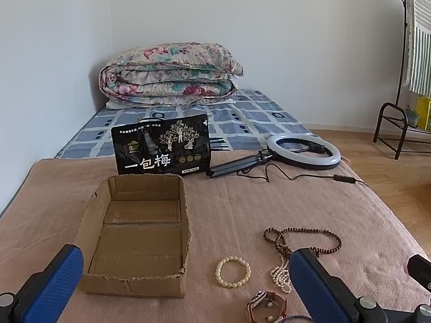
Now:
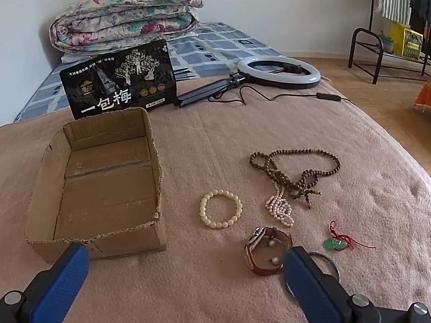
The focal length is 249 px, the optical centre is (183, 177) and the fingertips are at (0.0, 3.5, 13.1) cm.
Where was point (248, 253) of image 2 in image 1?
[249, 310]
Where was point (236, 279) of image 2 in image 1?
out of view
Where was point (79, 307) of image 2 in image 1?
out of view
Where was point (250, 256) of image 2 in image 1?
[250, 312]
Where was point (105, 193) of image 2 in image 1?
[138, 243]
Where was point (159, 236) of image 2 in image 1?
[180, 286]
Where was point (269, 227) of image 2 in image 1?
[270, 292]
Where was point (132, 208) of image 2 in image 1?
[159, 261]
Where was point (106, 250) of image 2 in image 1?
[135, 290]
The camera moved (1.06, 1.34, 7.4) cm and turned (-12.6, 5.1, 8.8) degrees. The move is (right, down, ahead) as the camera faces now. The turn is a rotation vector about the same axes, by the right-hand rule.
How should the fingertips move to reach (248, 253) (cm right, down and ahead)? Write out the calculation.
Match in image 1: (249, 310)
Lens distortion: too large to triangulate
Depth by eye ≈ 26.4 cm
Right of the camera ≈ 7.3 cm
Down from the camera ≈ 8.5 cm
Offset = (right, down, depth) - fingertips = (7.3, 8.5, 26.4) - (0.0, 3.5, 13.1) = (7.3, 5.0, 13.3) cm
Is that point where the fingertips would close? no
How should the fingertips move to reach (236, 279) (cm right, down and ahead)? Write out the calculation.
Match in image 1: out of view, so can't triangulate
Depth by eye ≈ 25.7 cm
Right of the camera ≈ 5.8 cm
Down from the camera ≈ 11.4 cm
Offset = (right, down, depth) - fingertips = (5.8, 11.4, 25.7) - (0.0, 3.5, 13.1) = (5.8, 7.9, 12.6) cm
Is that point where the fingertips would close? no
